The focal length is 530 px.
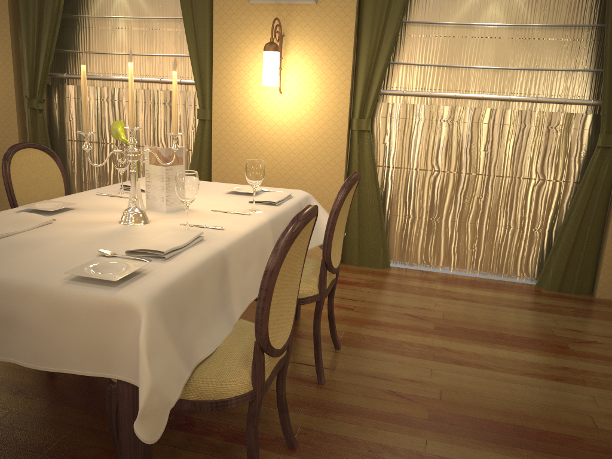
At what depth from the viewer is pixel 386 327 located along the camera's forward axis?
10.0 feet

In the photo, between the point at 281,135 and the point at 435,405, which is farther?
the point at 281,135

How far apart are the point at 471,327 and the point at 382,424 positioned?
120cm

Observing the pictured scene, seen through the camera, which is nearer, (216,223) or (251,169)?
(216,223)

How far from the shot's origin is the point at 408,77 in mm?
3948

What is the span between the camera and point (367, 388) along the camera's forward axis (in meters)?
2.40

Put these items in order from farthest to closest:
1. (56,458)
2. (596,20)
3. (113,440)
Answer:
1. (596,20)
2. (56,458)
3. (113,440)

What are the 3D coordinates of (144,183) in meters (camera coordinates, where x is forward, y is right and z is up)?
(2.82, -0.86, 0.25)

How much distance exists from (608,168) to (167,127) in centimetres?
336

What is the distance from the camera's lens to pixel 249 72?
13.1 ft

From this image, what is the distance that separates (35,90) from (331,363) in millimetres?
3652

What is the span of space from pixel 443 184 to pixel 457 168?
15 centimetres

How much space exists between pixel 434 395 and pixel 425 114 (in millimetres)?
2242

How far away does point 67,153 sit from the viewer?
478 cm

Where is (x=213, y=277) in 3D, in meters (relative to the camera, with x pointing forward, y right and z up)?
(1.72, -0.30, -0.15)

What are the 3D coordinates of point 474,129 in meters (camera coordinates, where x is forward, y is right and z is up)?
(3.86, 1.23, 0.73)

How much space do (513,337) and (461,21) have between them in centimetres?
223

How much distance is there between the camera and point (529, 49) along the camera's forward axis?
146 inches

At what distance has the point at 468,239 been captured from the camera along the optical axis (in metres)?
4.04

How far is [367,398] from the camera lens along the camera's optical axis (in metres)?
2.32

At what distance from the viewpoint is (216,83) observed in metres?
4.09

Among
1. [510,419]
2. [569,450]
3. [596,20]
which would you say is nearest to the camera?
[569,450]

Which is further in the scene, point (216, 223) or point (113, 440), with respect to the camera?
point (216, 223)
